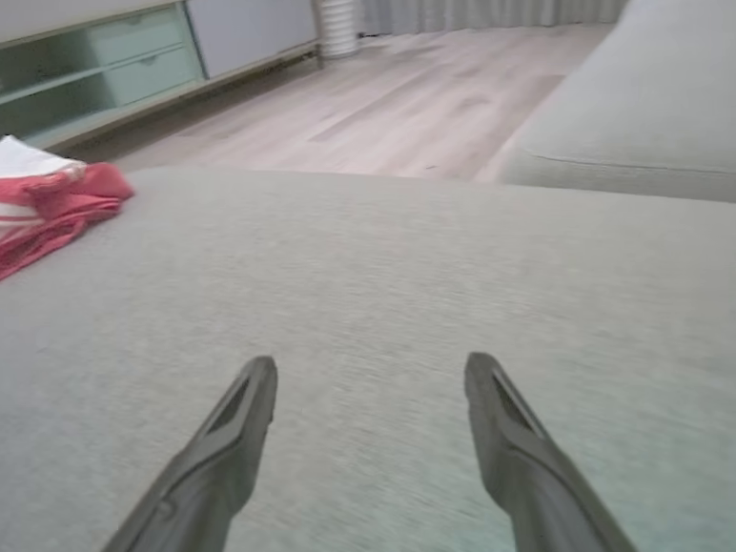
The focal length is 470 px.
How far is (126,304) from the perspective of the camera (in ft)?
0.86

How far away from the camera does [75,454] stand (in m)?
0.18

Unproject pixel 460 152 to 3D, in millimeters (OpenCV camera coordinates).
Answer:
(281, -375, 1493)

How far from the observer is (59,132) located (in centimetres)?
181.6

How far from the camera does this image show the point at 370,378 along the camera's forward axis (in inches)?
7.15

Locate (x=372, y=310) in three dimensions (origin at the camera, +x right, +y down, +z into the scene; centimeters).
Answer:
(0.2, 1.6, 21.9)

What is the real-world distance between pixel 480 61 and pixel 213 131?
1396 millimetres

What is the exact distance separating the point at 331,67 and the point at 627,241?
120.30 inches

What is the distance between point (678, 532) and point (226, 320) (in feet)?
0.65

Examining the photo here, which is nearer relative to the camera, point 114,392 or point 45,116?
point 114,392

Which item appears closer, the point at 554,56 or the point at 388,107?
the point at 388,107

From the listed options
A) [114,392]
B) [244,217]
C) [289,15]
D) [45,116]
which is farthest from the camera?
[289,15]

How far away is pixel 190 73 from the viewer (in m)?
2.19

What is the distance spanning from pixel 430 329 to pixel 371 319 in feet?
0.09

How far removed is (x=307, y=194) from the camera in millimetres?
372

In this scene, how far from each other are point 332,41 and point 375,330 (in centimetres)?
330.0

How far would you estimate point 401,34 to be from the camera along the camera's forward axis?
144.80 inches

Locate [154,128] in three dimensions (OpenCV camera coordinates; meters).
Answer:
(-1.026, -0.707, 2.335)

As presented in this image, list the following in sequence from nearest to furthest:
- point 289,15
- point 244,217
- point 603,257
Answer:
point 603,257
point 244,217
point 289,15

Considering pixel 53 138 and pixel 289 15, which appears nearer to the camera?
pixel 53 138

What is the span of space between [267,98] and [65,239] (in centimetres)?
236.7

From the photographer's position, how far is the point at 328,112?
2099 mm

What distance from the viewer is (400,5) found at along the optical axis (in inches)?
143.57
